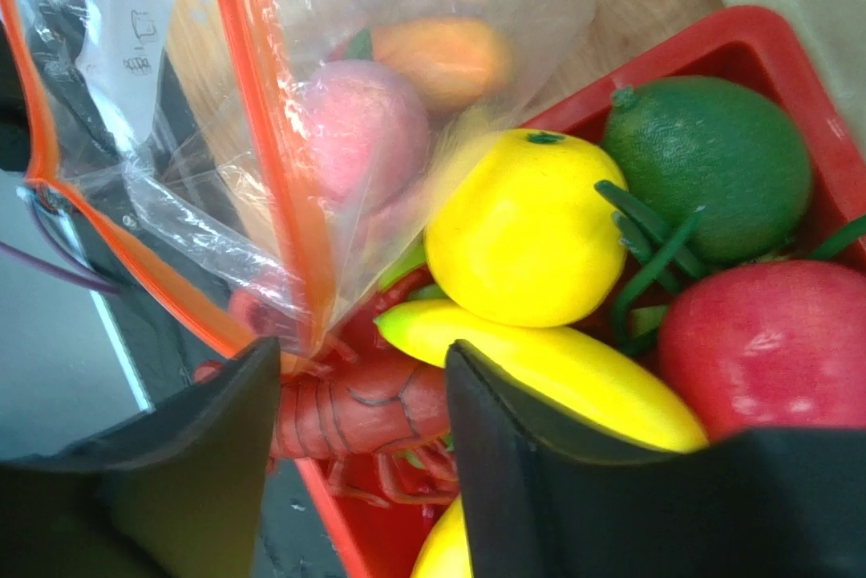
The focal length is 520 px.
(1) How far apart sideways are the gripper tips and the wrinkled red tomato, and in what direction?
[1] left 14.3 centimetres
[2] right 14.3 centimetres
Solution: 2
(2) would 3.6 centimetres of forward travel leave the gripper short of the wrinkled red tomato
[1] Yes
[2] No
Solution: 2
